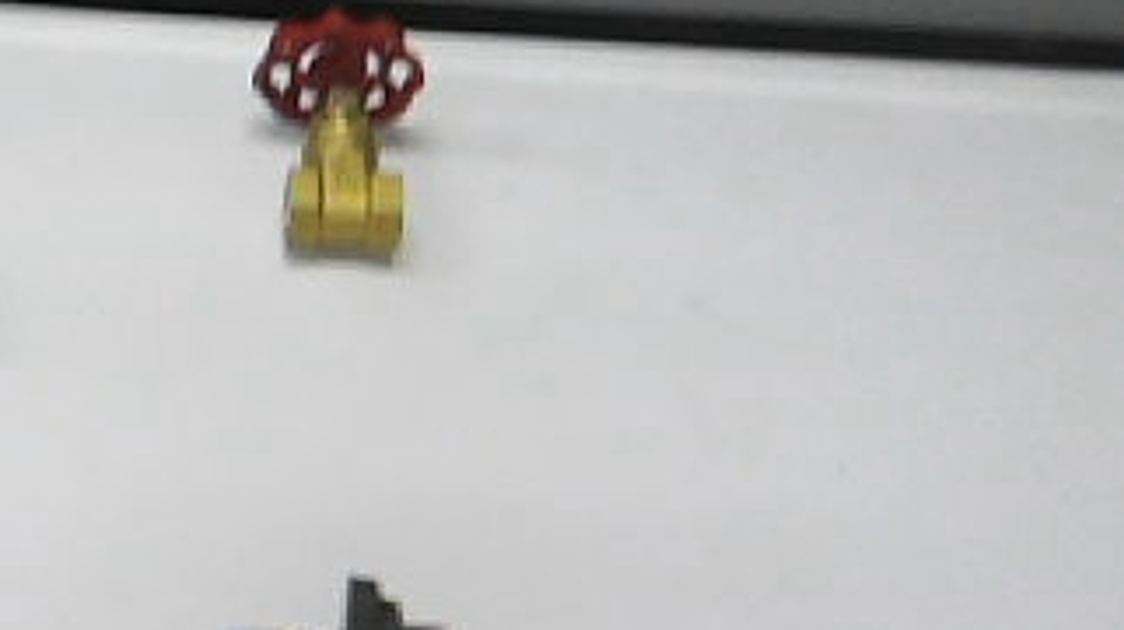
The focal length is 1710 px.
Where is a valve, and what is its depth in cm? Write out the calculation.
Position in the image: (341, 75)
Endpoints: (330, 255), (343, 10)
Span in the image = √((343 − 330)² + (255 − 10)²) = 245 px
Physical span ≈ 7.4 cm
Depth = focal length × physical span / span in the image = 1710 × 7.4 / 245 = 51.6 cm
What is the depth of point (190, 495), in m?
0.43
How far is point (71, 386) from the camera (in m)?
0.46
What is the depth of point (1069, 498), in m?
0.45
